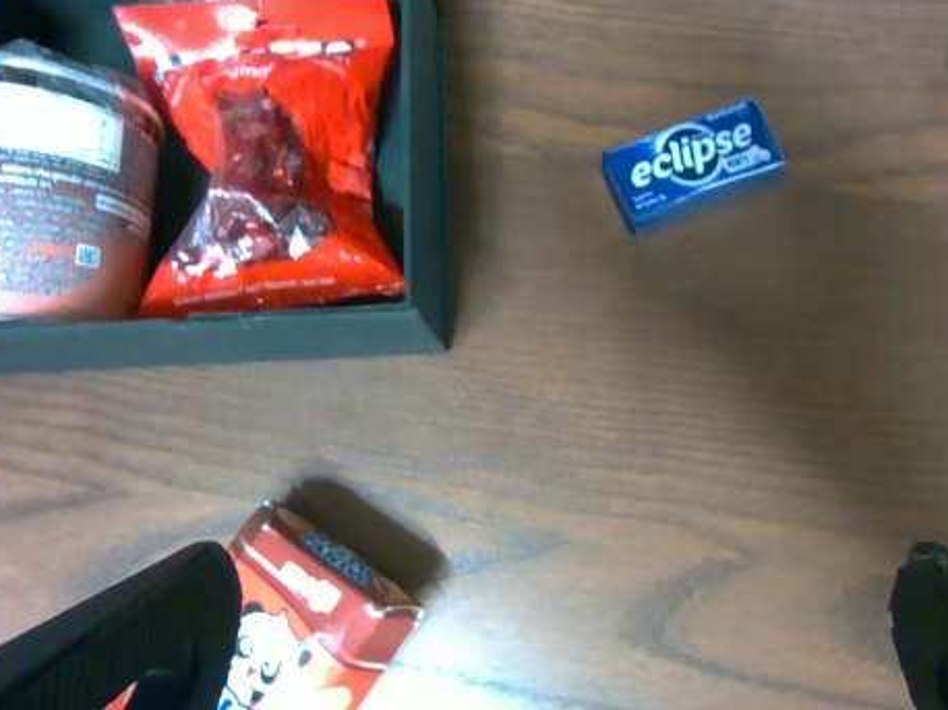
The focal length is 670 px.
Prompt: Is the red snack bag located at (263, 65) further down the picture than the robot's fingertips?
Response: No.

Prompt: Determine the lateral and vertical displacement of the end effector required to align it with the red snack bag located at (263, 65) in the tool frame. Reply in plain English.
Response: The in-plane displacement from the gripper axis to the red snack bag located at (263, 65) amounts to 129 mm left and 64 mm up.

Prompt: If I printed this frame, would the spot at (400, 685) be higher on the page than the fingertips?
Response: No.

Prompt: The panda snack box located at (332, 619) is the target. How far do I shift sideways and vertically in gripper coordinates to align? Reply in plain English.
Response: The in-plane displacement from the gripper axis to the panda snack box located at (332, 619) amounts to 84 mm left and 118 mm down.

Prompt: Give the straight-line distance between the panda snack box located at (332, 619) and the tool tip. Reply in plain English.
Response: Distance from the claw tips to the panda snack box located at (332, 619) is estimated at 180 mm.

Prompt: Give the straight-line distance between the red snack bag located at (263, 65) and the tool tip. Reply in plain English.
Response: Distance from the claw tips to the red snack bag located at (263, 65) is estimated at 277 mm.

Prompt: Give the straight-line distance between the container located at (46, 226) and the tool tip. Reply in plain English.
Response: Distance from the claw tips to the container located at (46, 226) is estimated at 252 mm.

